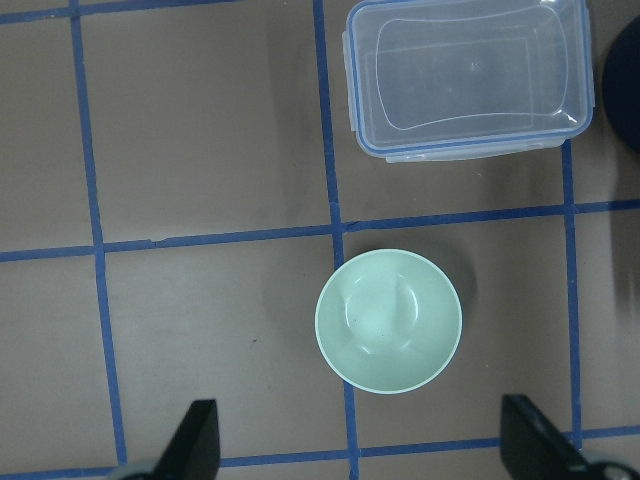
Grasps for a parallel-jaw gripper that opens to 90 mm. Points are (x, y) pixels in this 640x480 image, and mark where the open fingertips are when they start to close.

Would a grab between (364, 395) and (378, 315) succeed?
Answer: Yes

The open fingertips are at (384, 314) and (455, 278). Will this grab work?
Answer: Yes

